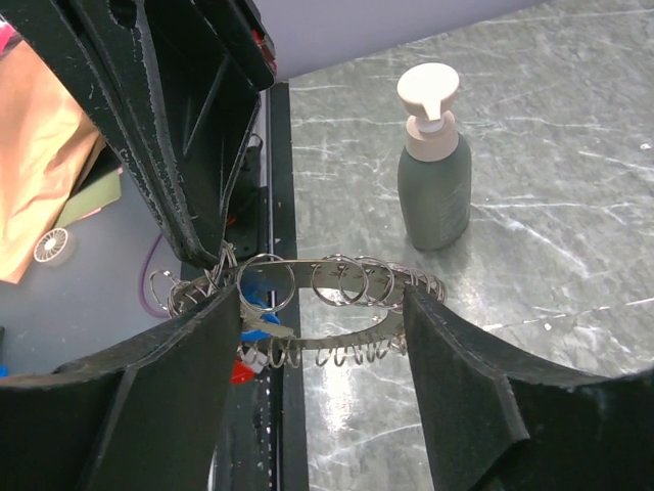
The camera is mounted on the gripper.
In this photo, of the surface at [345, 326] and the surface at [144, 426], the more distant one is the surface at [345, 326].
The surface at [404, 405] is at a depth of 392 millimetres.
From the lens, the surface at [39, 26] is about 119 millimetres away.
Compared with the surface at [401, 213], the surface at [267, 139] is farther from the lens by 139 millimetres.
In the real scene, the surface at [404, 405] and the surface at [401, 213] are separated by 228 millimetres, point to point.
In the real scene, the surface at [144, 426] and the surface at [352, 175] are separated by 505 millimetres, point to point.
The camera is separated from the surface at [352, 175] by 559 millimetres.
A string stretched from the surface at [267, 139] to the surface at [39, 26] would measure 536 millimetres.
